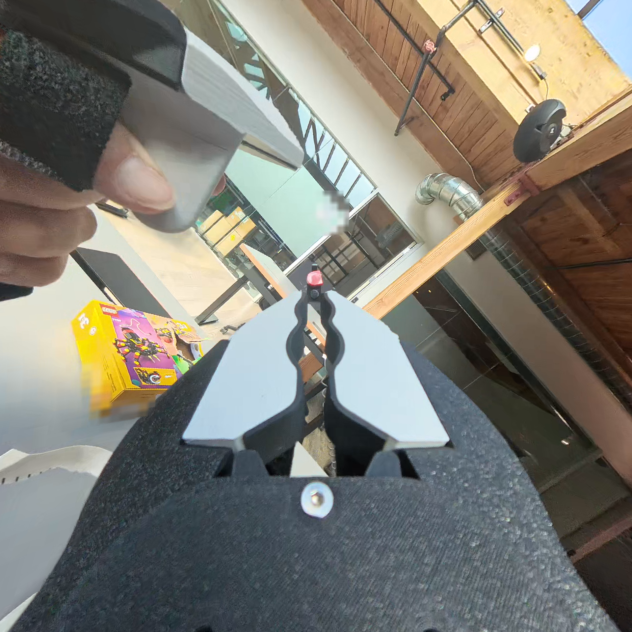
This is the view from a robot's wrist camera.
(1) Would you say the point at (527, 65) or the point at (542, 451) is farther from the camera?
1: the point at (542, 451) 2: the point at (527, 65)
Solution: 1
(2) Estimate the distance from the camera to the point at (225, 265).
1: 895 centimeters 2: 414 centimeters
Solution: 2
(3) Is the separation between the point at (207, 280) and the camera under 100 centimeters?
1: Yes 2: No
Solution: 2
(4) What is the depth value of the point at (534, 374)?
1: 1071 centimeters 2: 379 centimeters 3: 536 centimeters 4: 758 centimeters
Solution: 2
